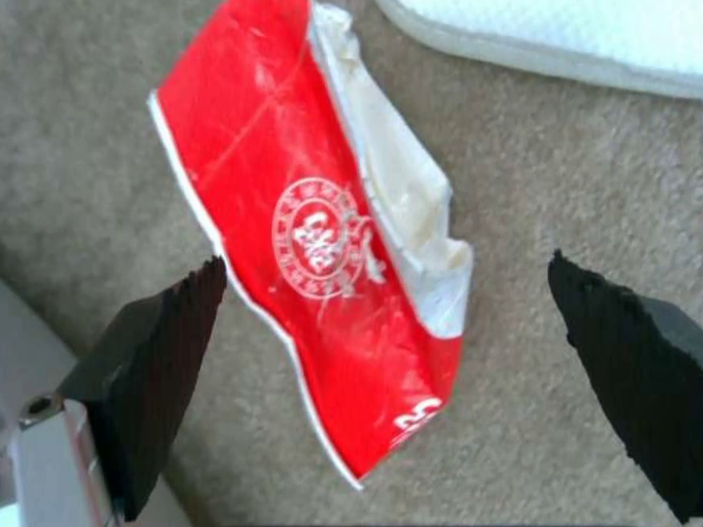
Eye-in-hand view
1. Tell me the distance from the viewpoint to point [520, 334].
18.3 centimeters
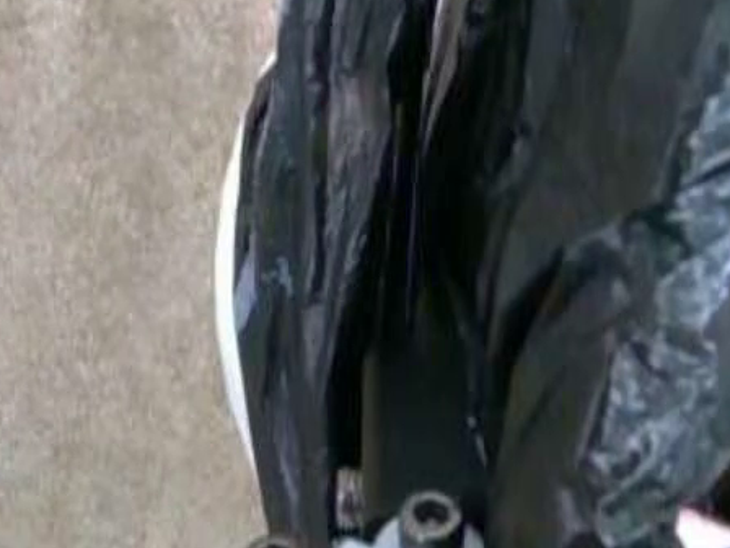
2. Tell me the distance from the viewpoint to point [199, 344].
44.4 centimeters
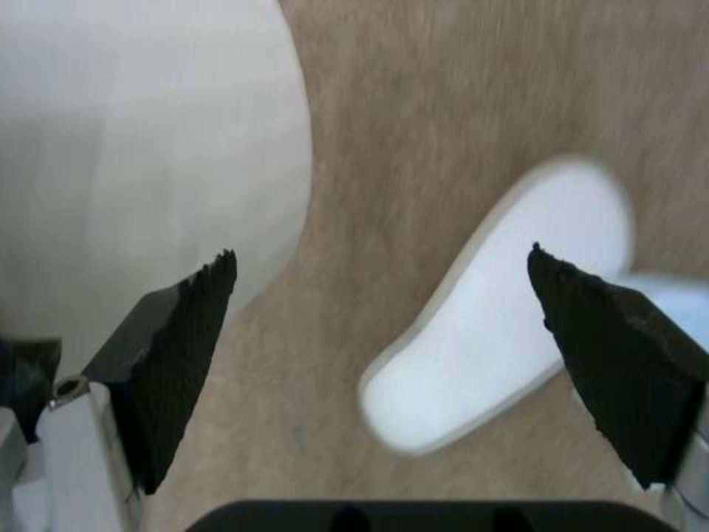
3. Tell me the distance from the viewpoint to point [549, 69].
33.8 centimeters
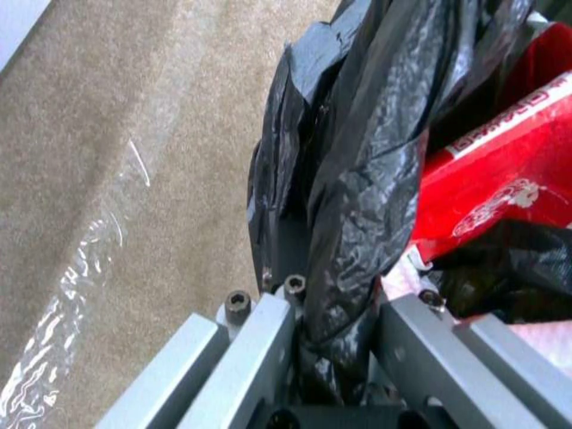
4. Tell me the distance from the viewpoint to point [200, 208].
45.5 centimeters
